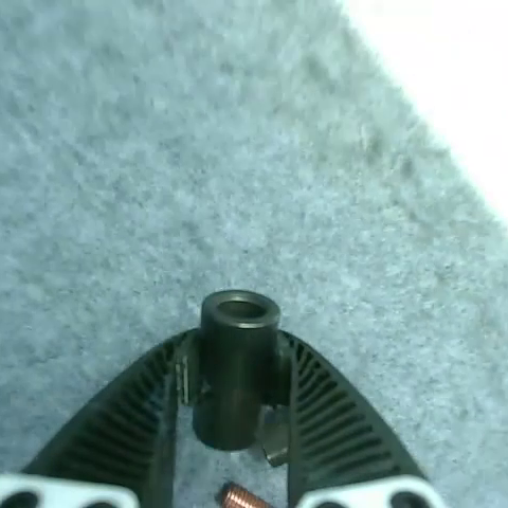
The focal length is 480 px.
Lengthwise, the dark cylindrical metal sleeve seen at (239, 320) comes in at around 41 millimetres.
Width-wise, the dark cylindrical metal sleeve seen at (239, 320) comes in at 18 millimetres.
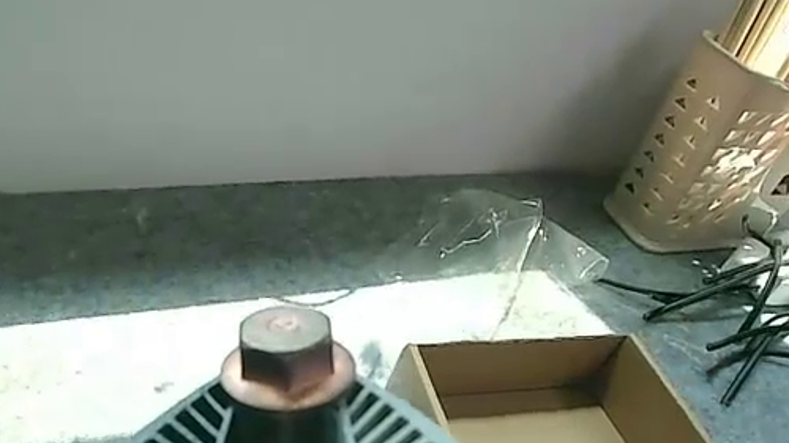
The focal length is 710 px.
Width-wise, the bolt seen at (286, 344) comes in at 14 millimetres.
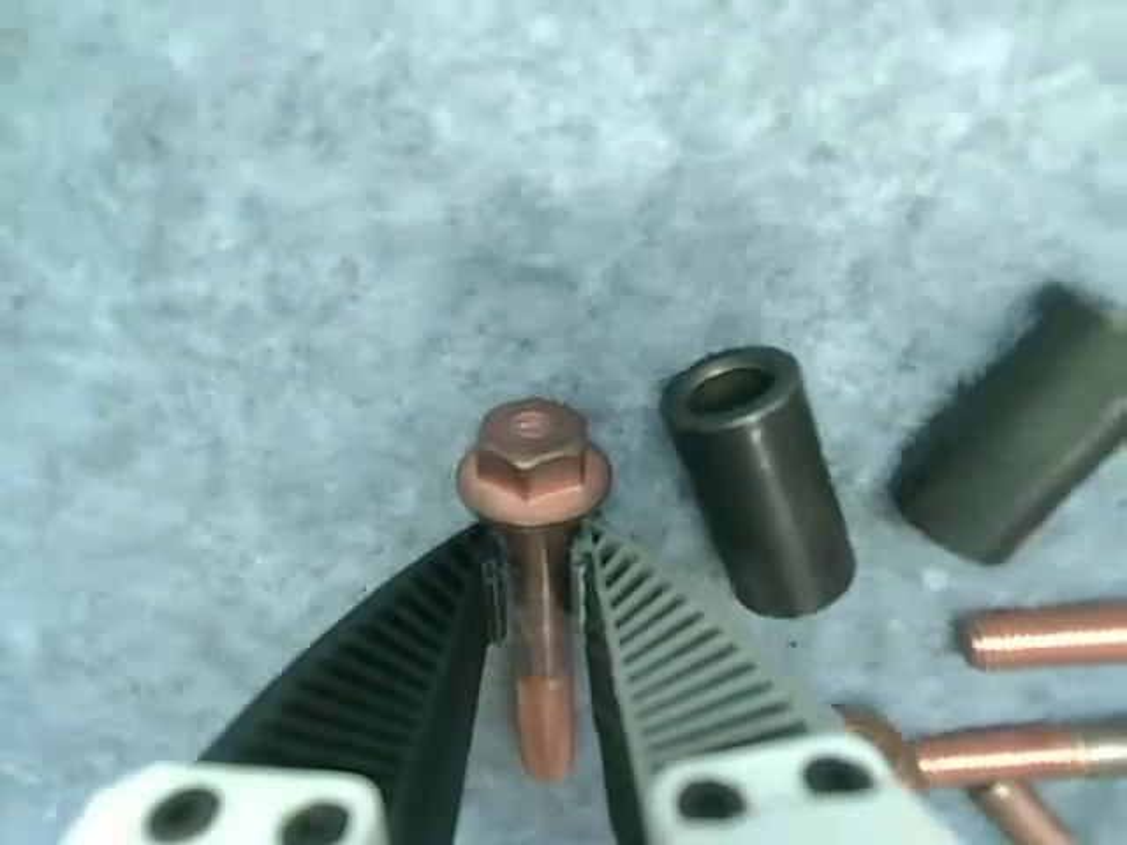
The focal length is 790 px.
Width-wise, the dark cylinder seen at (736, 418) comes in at 16 millimetres.
